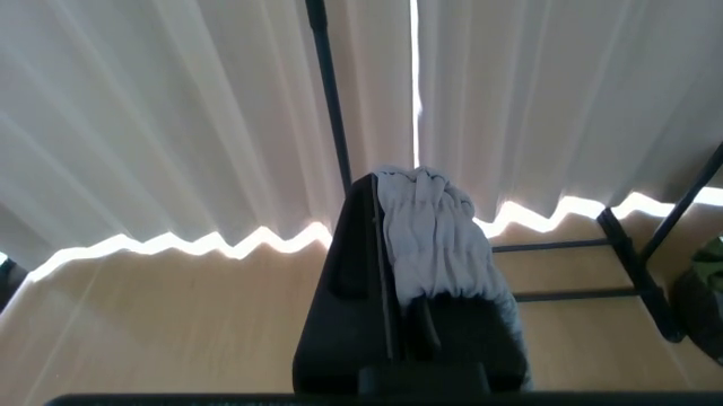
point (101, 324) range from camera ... 109 cm.
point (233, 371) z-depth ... 95 cm.
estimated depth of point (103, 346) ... 104 cm.
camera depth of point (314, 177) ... 104 cm.
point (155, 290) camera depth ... 114 cm.
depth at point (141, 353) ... 101 cm.
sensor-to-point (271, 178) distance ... 102 cm.
